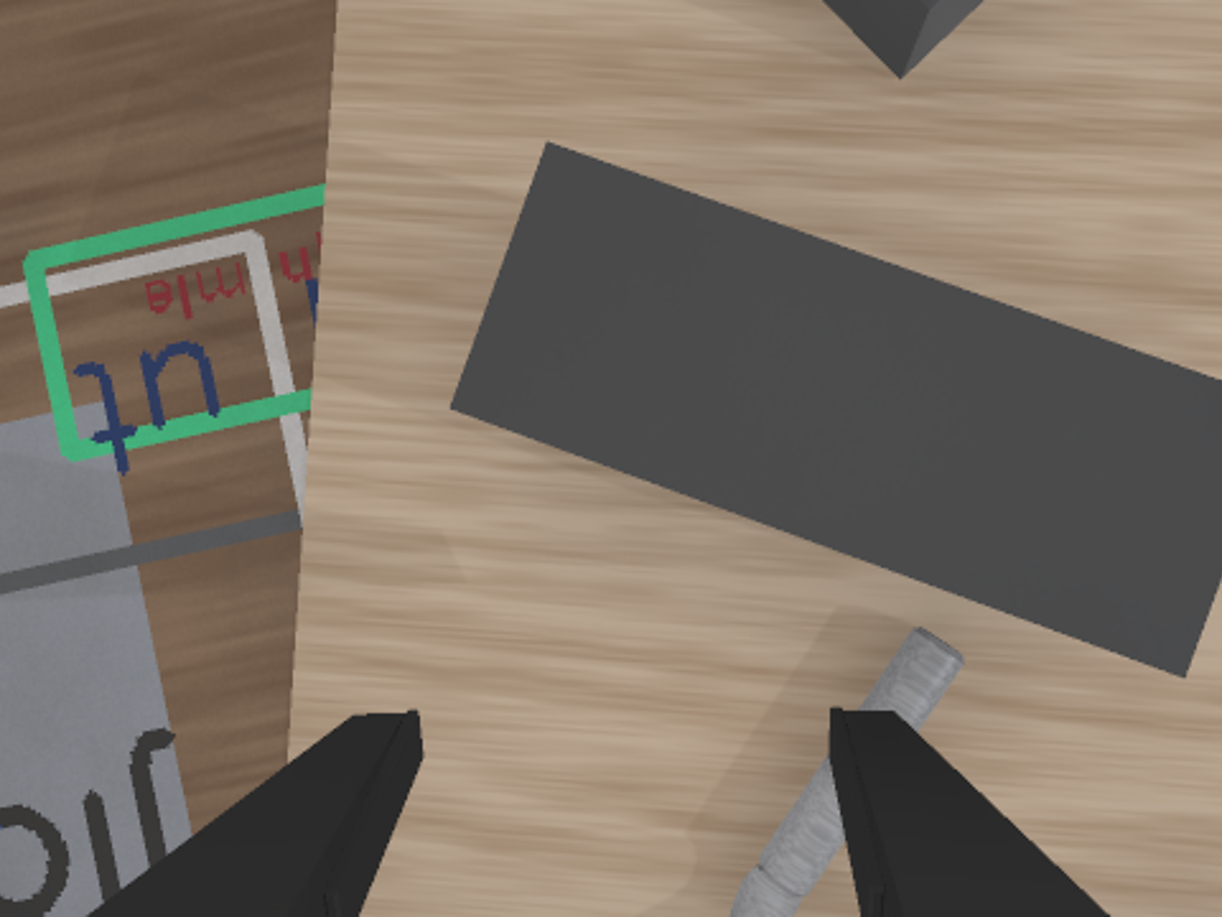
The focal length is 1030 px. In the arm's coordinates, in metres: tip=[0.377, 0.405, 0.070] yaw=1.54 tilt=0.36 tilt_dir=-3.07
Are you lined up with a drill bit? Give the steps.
Drill bit: at (815, 803)
Going straight down, the gripper lands at: (652, 668)
Error right in the picture ≈ 0.028 m
Error up in the picture ≈ -0.021 m
Picture right, in the arm's axes = (cos(yaw), sin(yaw)) = (cos(1.54), sin(1.54)) = (0.031, 1.000)
Picture up, in the arm's axes = (-sin(yaw), cos(yaw)) = (-1.000, 0.031)
Move = error right × picture right + error up × picture up = 0.028 × (0.031, 1.000) + (-0.021) × (-1.000, 0.031) = (0.022, 0.027) m
Goal = tip + move = (0.377, 0.405) + (0.022, 0.027) = (0.399, 0.432) m
Distance to move = √(0.022² + 0.027²) = 0.035 m
Lined up (within 0.02 m)? 0.035 ≥ 0.02, so no
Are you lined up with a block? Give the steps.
Block: at (869, 408)
Going straight down, the gripper lands at: (652, 668)
Error right in the picture ≈ 0.033 m
Error up in the picture ≈ 0.043 m
Picture right, in the arm's axes = (cos(yaw), sin(yaw)) = (cos(1.54), sin(1.54)) = (0.031, 1.000)
Picture up, in the arm's axes = (-sin(yaw), cos(yaw)) = (-1.000, 0.031)
Move = error right × picture right + error up × picture up = 0.033 × (0.031, 1.000) + 0.043 × (-1.000, 0.031) = (-0.042, 0.034) m
Goal = tip + move = (0.377, 0.405) + (-0.042, 0.034) = (0.335, 0.439) m
Distance to move = √((-0.042)² + 0.034²) = 0.054 m
Lined up (within 0.02 m)? 0.054 ≥ 0.02, so no
